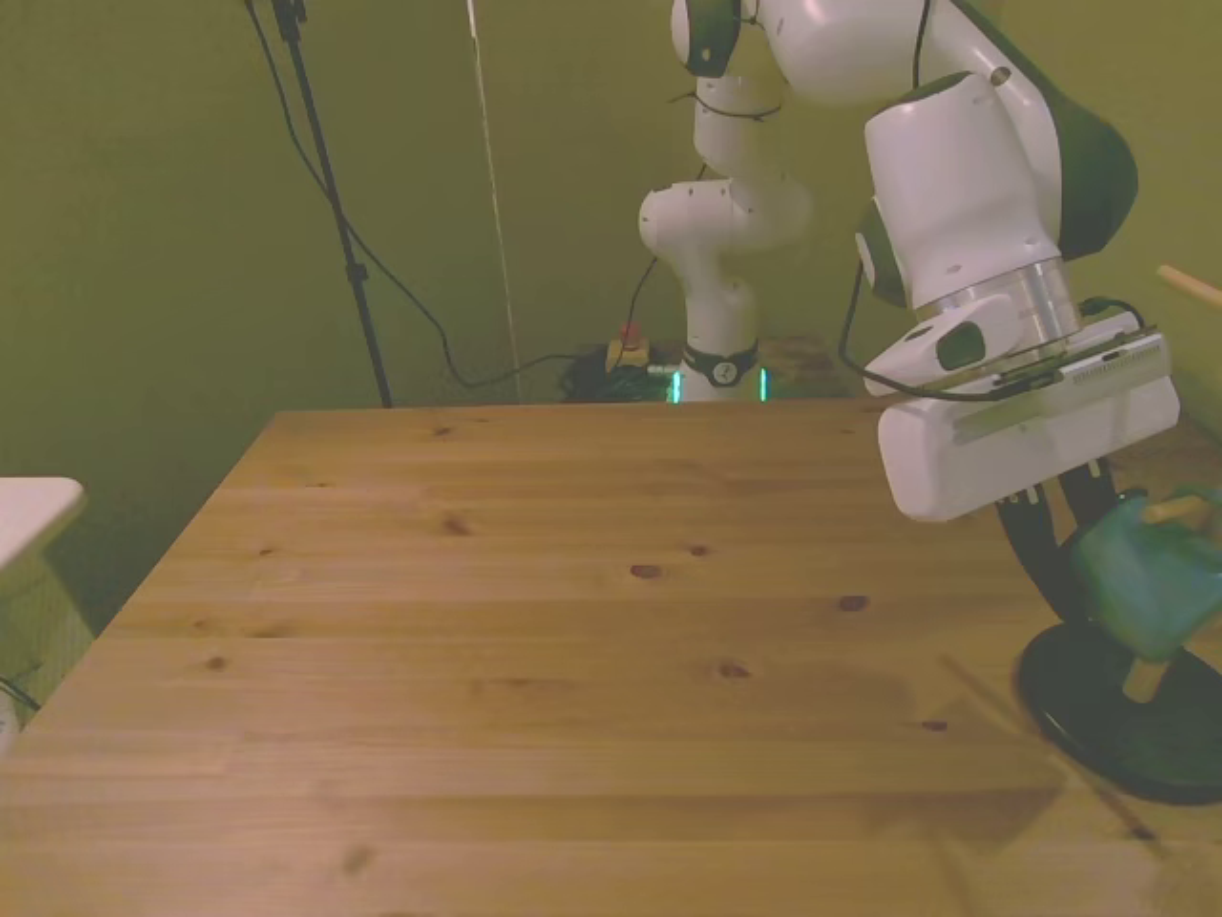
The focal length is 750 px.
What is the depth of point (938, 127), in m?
0.434
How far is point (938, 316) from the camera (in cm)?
45.4
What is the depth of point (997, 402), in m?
0.447
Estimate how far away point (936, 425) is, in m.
0.430
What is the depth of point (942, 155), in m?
0.434
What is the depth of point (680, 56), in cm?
79.1
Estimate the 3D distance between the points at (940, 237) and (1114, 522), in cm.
20.7
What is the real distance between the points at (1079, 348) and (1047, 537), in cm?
11.8
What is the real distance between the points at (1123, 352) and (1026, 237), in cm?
11.0
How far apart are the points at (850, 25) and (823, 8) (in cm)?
2.9
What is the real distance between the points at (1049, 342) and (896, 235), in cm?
11.1
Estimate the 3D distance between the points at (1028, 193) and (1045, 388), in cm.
11.5
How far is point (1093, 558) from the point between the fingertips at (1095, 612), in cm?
3.4
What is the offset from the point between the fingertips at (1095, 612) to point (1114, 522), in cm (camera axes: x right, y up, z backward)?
0.9, 5.6, 0.5
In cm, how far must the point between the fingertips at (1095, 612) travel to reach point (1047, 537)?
6.4
